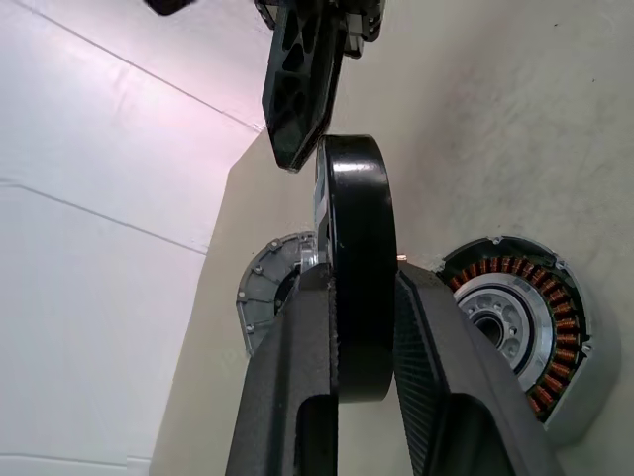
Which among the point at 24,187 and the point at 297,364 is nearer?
the point at 297,364

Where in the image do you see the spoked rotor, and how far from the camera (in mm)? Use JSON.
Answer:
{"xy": [359, 228], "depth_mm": 92}

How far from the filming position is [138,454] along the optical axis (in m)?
0.646

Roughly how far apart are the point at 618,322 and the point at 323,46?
15.1 cm

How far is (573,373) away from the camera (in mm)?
130

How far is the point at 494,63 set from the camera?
25.1 centimetres

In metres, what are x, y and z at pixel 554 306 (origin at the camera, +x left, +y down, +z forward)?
(-0.091, 0.025, 0.148)

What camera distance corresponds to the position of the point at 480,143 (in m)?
0.240

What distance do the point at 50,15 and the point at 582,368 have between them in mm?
944

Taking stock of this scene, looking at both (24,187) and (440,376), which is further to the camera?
(24,187)

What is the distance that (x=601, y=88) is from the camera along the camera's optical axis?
0.183 metres

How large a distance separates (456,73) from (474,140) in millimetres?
69

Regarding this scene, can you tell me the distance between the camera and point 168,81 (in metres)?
0.781

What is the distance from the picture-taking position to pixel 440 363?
0.063 meters

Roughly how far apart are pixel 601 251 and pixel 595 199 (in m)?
0.025

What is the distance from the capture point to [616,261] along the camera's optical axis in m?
0.152

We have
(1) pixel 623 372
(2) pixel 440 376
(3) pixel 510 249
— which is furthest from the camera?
(3) pixel 510 249

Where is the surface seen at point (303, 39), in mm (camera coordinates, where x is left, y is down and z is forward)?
(6, -76, 141)
